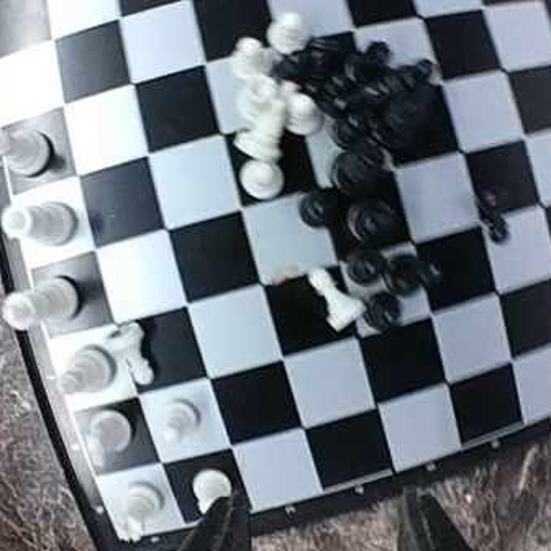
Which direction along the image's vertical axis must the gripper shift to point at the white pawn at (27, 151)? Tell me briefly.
Up in the wrist-cam view.
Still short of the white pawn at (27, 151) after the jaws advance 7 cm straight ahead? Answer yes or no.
yes
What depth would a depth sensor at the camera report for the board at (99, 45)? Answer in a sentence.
That's 21.8 cm.
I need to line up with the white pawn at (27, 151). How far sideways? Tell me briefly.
11.9 cm to the left, roughly.
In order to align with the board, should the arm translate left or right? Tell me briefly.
Left.
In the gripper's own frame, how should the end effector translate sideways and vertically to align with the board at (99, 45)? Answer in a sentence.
It's 9.6 cm to the left and 6.7 cm up.
